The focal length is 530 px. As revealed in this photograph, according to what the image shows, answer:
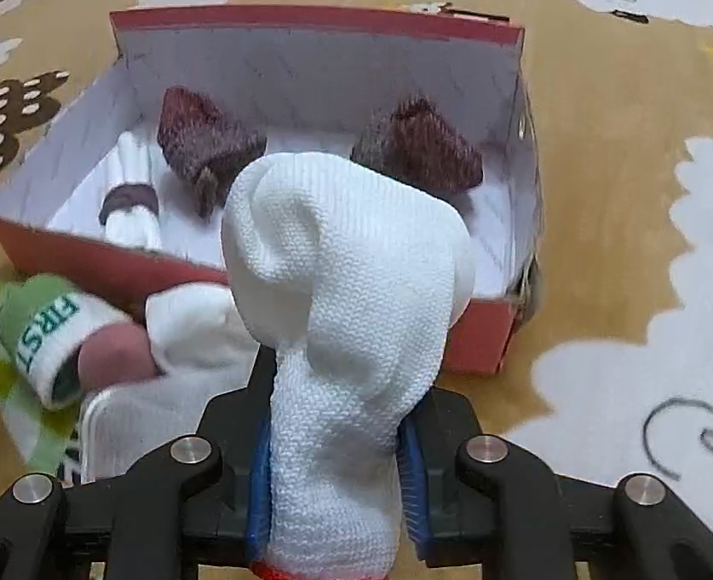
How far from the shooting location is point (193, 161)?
0.871 feet

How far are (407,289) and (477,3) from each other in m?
0.53

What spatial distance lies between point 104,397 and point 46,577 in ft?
0.40

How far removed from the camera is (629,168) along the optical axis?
0.31 meters

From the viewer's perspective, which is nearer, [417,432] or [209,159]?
[417,432]

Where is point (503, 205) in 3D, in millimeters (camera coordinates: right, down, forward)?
(83, -46, 285)

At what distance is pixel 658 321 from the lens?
23.1cm

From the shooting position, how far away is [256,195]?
99 millimetres

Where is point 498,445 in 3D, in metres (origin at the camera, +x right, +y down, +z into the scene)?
(0.023, 0.026, 0.081)

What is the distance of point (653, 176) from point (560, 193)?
7.8 cm

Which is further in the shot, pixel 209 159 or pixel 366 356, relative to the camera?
pixel 209 159

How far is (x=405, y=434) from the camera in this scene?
0.09 metres

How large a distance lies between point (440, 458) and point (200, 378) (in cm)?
11.5

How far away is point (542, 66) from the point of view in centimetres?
40.3

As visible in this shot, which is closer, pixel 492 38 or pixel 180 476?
pixel 180 476

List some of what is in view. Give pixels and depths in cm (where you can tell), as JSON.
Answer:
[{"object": "mesh pouch", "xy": [138, 432]}, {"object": "white sock", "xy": [342, 326], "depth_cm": 9.0}]

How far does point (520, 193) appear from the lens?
261 millimetres

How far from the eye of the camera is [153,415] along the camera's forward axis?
166 millimetres
